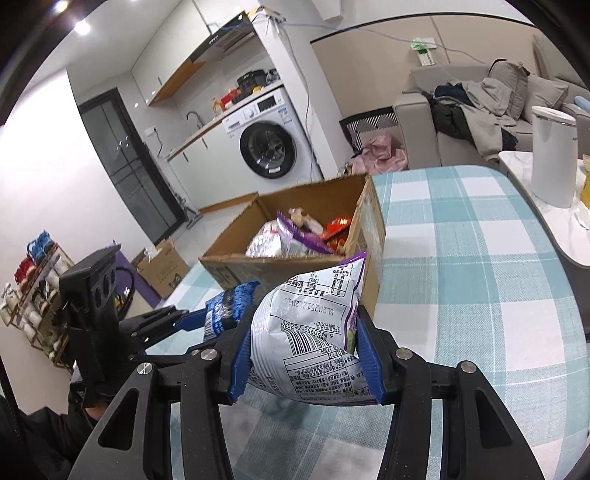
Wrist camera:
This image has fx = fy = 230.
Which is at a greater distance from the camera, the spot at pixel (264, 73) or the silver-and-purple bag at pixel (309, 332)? the spot at pixel (264, 73)
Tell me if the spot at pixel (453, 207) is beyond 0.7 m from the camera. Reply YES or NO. NO
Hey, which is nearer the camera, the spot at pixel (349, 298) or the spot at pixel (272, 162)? the spot at pixel (349, 298)
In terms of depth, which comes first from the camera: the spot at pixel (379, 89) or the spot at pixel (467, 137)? the spot at pixel (467, 137)
